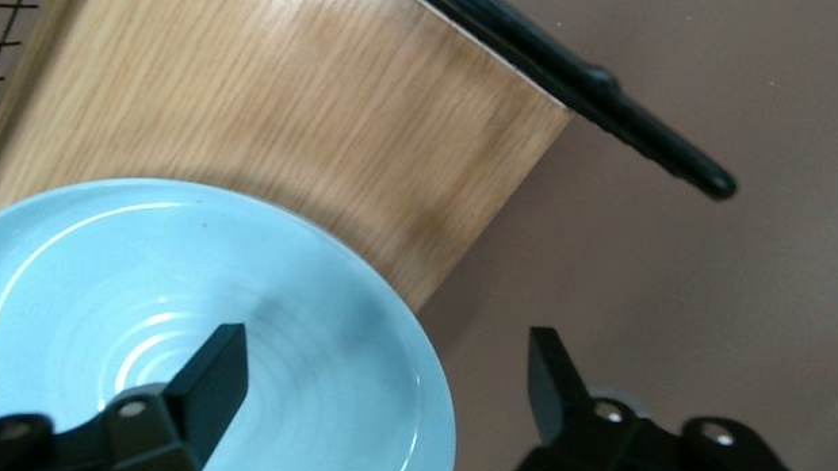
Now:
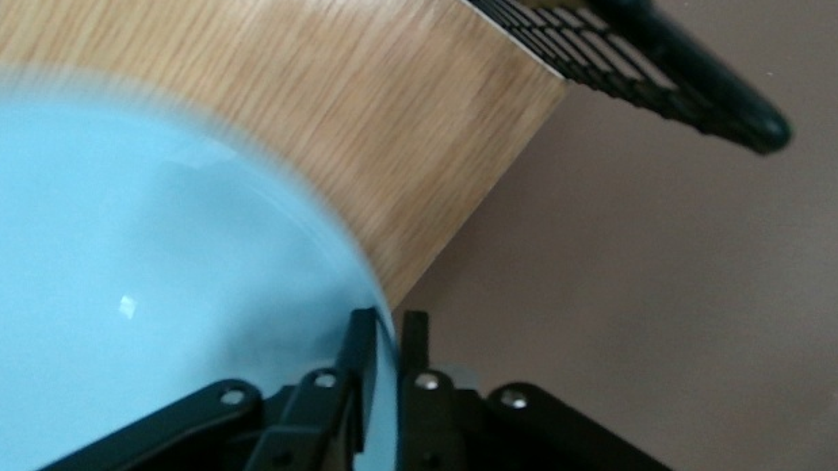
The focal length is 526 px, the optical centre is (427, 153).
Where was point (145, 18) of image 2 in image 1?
[192, 60]
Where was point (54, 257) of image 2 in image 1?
[115, 272]
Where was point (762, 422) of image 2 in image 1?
[770, 420]
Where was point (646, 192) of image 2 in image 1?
[652, 199]
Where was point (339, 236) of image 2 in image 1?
[365, 250]
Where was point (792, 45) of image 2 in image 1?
[792, 56]
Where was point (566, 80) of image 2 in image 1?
[568, 109]
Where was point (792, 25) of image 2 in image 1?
[791, 36]
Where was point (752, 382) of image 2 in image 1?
[759, 380]
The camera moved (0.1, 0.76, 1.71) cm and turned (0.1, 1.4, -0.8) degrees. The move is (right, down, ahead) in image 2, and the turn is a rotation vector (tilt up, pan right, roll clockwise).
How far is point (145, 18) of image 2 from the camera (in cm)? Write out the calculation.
Match in image 1: (192, 60)
Lens distortion: small
Corrected for the turn = (192, 60) rotated by (-0.1, -1.4, 0.8) degrees = (178, 57)
Parallax in y = 57 - 18 = 39 px
Pixels from centre = 57 - 153 = -96 px
Depth = (focal length * move down - pixels from centre * move ahead) / parallax = (526 * 0.76 - (-96) * 1.71) / 39 = (399.76 - (-164.16)) / 39 = 563.92 / 39 = 14.5 cm
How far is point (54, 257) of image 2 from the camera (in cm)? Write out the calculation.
Match in image 1: (115, 272)
Lens distortion: small
Corrected for the turn = (115, 272) rotated by (-0.1, -1.4, 0.8) degrees = (96, 270)
Parallax in x = 96 - 54 = 42 px
Pixels from centre = 96 - 427 = -331 px
Depth = (focal length * move right - pixels from centre * move ahead) / parallax = (526 * 0.1 - (-331) * 1.71) / 42 = (52.6 - (-566.01)) / 42 = 618.61 / 42 = 14.7 cm
